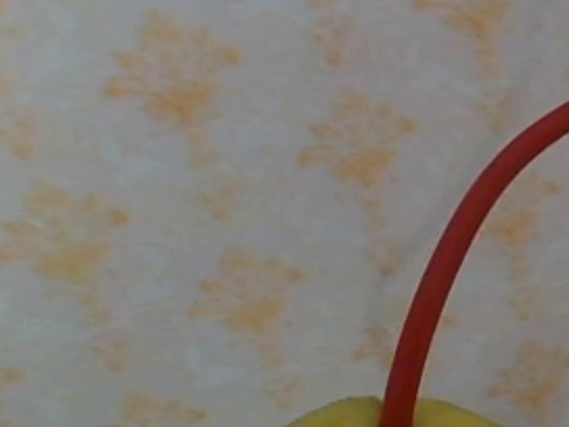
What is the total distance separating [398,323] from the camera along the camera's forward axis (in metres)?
0.45

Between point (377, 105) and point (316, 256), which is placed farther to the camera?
point (316, 256)

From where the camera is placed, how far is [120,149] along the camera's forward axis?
37.4cm

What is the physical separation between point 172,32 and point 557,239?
0.24 m

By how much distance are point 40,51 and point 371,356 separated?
233 millimetres

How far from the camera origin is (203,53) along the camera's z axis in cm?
36.1

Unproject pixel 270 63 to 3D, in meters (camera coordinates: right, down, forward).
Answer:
(-0.006, -0.067, 0.368)

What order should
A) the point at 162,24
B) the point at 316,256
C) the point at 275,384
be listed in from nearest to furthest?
the point at 162,24, the point at 316,256, the point at 275,384

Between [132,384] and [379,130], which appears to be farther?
[132,384]

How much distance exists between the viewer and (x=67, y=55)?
1.153ft

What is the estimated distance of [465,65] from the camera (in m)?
0.39

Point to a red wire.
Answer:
[561,111]

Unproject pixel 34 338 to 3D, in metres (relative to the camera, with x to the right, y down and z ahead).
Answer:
(-0.115, 0.057, 0.410)

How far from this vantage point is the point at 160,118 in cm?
37.1

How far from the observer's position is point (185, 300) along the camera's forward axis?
41.6 cm

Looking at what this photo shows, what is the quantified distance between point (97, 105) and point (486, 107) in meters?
0.18

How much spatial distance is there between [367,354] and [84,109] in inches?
7.86

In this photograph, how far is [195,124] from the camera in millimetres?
375
